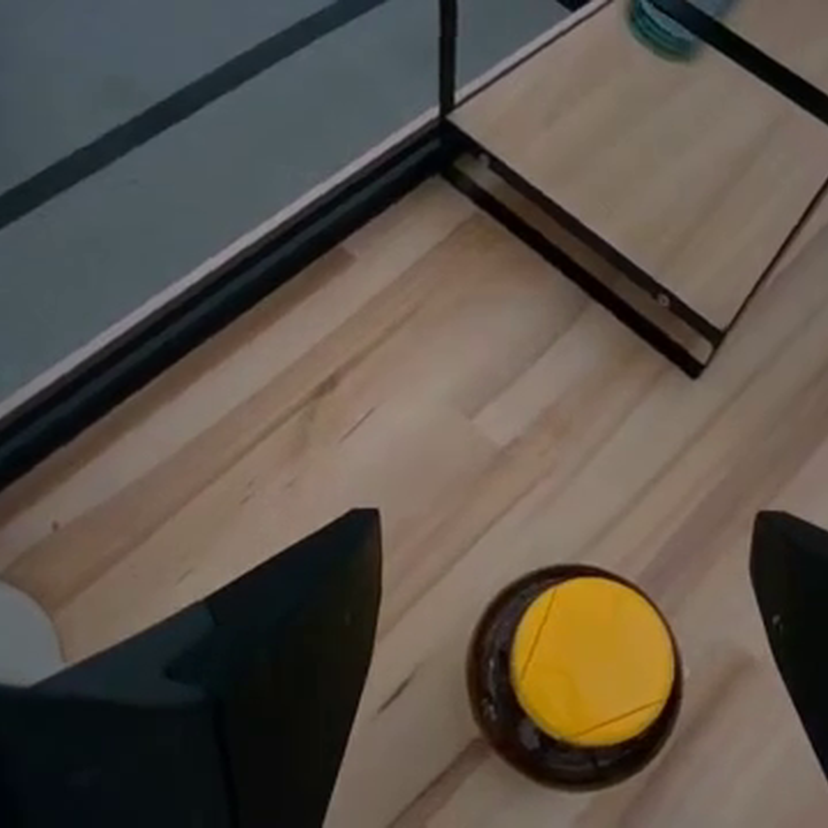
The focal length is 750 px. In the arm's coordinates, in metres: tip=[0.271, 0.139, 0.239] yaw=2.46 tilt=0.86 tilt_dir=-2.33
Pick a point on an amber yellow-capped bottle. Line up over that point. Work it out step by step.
Amber yellow-capped bottle: pixel (573, 677)
Spot straight below the gripper: (512, 688)
Offset right in the picture: about 0.017 m
Offset up in the picture: about 0.002 m
Picture right, in the arm's axes = (cos(yaw), sin(yaw)) = (cos(2.46), sin(2.46)) = (-0.777, 0.630)
Picture up, in the arm's axes = (-sin(yaw), cos(yaw)) = (-0.630, -0.777)
Move = offset right * picture right + offset up * picture up = 0.017 * (-0.777, 0.630) + 0.002 * (-0.630, -0.777) = (-0.014, 0.009) m
Goal = tip + move = (0.271, 0.139) + (-0.014, 0.009) = (0.257, 0.148) m
Distance to move = sqrt((-0.014)^2 + 0.009^2) = 0.017 m
Already lined up (within 0.02 m)? 0.017 < 0.02, so yes
